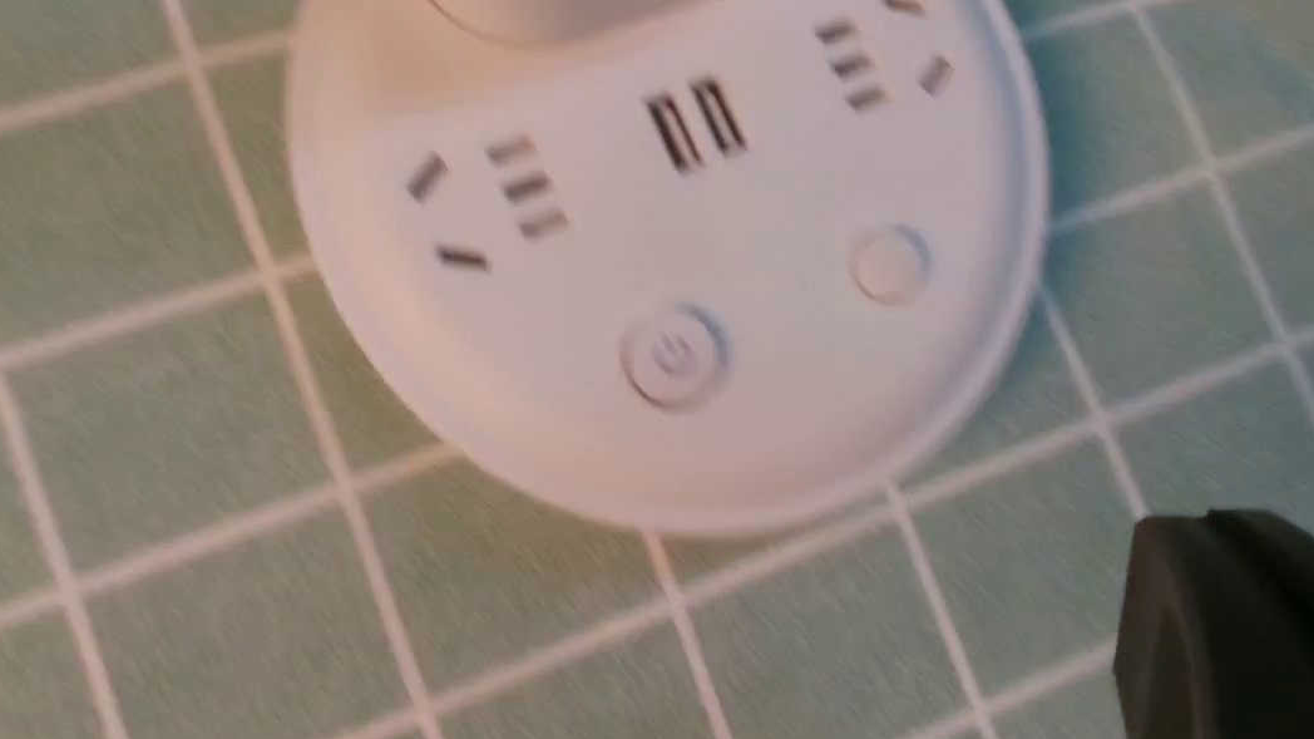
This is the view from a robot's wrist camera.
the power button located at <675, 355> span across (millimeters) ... 15
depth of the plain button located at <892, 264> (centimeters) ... 19
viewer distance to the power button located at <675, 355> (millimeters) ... 176
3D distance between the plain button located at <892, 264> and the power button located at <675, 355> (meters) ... 0.04
